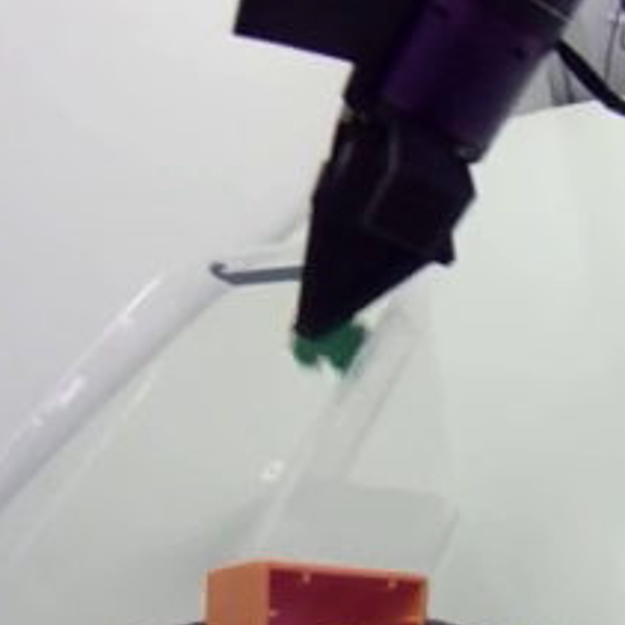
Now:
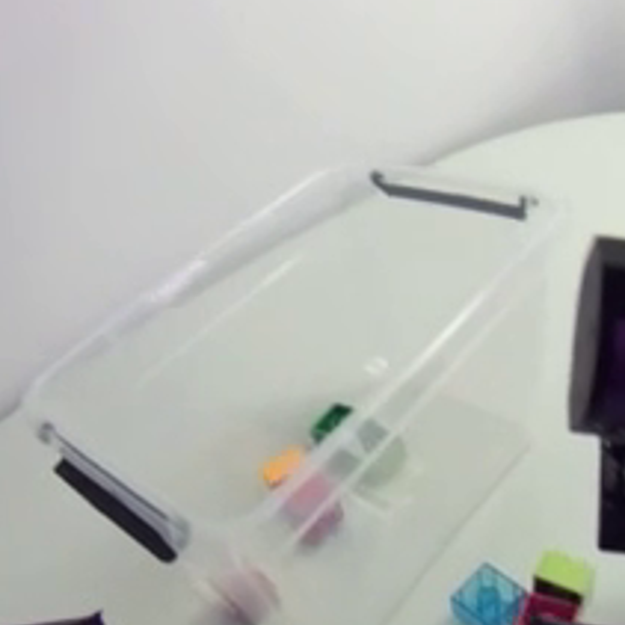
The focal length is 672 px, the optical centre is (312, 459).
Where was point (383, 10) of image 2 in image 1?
[202, 87]
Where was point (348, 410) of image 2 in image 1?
[248, 528]
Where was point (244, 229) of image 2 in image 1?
[85, 361]
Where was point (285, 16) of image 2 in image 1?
[102, 117]
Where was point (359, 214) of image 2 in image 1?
[211, 313]
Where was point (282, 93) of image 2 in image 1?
[116, 199]
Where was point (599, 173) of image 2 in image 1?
hidden
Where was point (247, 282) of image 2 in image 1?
[103, 420]
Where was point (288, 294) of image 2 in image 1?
[153, 420]
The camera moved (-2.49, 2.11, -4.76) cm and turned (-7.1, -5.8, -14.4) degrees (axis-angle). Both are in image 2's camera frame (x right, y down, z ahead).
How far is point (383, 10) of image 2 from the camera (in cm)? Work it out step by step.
Match in image 1: (202, 87)
Lens distortion: too large to triangulate
Depth ≈ 66.7 cm
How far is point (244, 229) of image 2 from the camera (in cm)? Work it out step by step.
Match in image 1: (85, 361)
Lens distortion: too large to triangulate
Depth ≈ 40.2 cm
